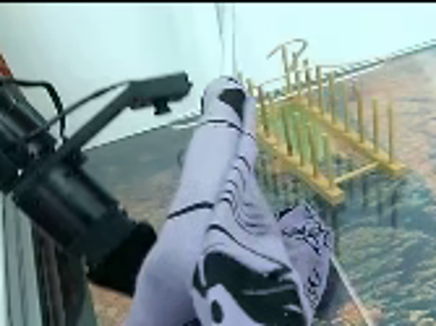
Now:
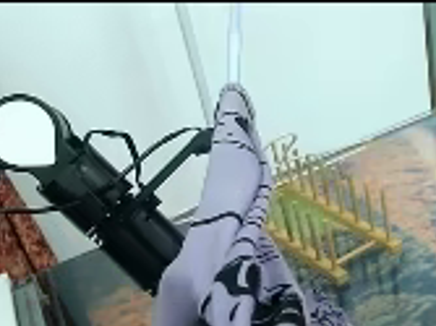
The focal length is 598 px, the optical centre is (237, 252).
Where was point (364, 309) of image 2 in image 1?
[349, 239]
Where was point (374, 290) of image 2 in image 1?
[362, 221]
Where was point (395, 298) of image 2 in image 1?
[382, 231]
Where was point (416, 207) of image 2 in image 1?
[417, 139]
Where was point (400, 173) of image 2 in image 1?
[407, 101]
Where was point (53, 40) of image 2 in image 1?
out of view
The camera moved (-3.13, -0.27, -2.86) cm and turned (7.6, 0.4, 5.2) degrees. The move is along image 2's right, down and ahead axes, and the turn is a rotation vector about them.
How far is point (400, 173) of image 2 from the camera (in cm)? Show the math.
Match in image 1: (407, 101)
Lens distortion: small
Without the rotation = (407, 101) rotated by (-7.6, -0.4, -5.2) degrees = (388, 169)
Shift in x = 388 - 400 = -12 px
Pixels from centre = 388 - 237 = 151 px
Depth = (focal length * move right - pixels from centre * move ahead) / shift = (598 * (-3.13) - 151 * (-2.86)) / (-12) = (-1871.74 - (-431.86)) / (-12) = -1439.88 / (-12) = 120.0 cm
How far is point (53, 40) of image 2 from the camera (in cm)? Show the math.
Match in image 1: out of view, so can't triangulate
Estimated depth: about 135.4 cm
